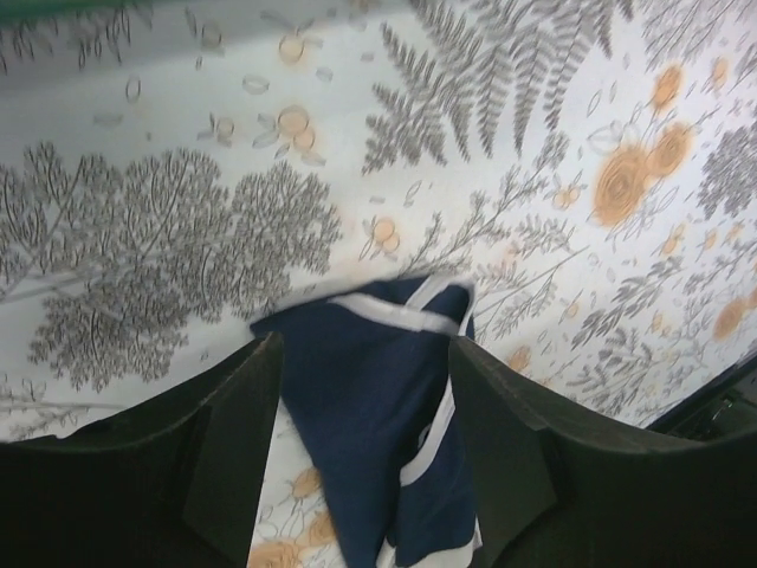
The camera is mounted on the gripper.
tool tip to the navy fabric @ (363, 381) (millimeters) ... 68
